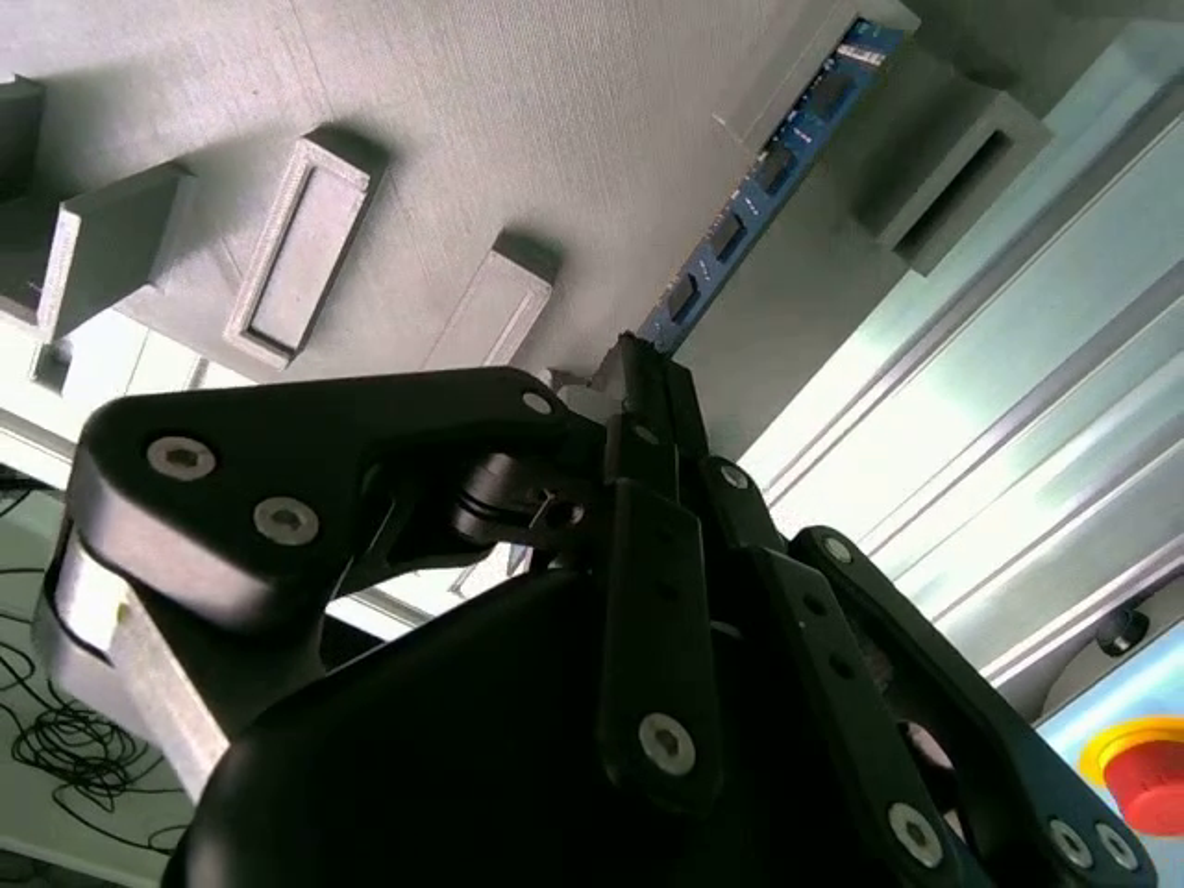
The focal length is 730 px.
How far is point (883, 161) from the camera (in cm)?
16.5
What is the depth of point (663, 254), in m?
0.180
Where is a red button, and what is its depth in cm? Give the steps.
Location: (1144, 776)
Opposite edges: (1144, 744), (1144, 831)
Span in the image = 831 - 744 = 87 px
Physical span ~ 2.5 cm
Depth = focal length * physical span / span in the image = 730 * 2.5 / 87 = 21.0 cm
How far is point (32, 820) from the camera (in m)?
1.637
